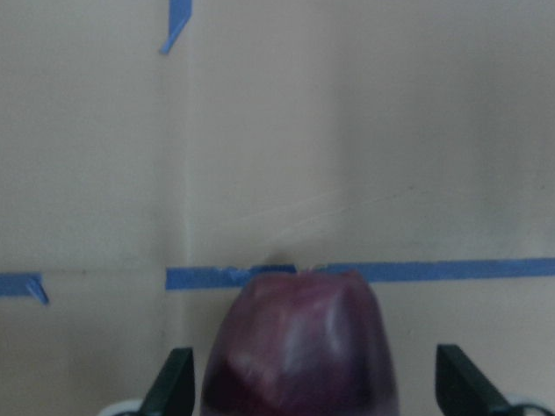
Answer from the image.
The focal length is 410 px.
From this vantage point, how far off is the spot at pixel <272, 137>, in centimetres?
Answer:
19.1
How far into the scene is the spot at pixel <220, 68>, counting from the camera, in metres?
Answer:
0.186
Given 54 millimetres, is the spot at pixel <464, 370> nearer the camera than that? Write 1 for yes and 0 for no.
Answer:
0
